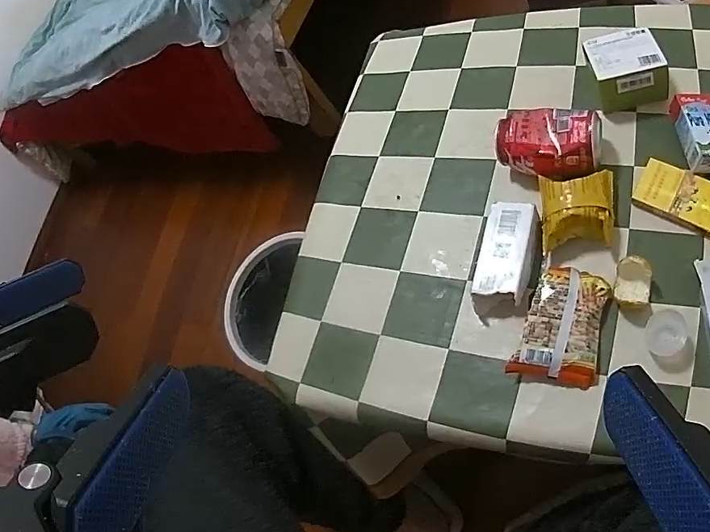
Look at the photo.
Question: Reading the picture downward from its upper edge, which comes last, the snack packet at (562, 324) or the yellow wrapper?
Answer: The snack packet

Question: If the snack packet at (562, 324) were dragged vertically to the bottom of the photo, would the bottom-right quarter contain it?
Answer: Yes

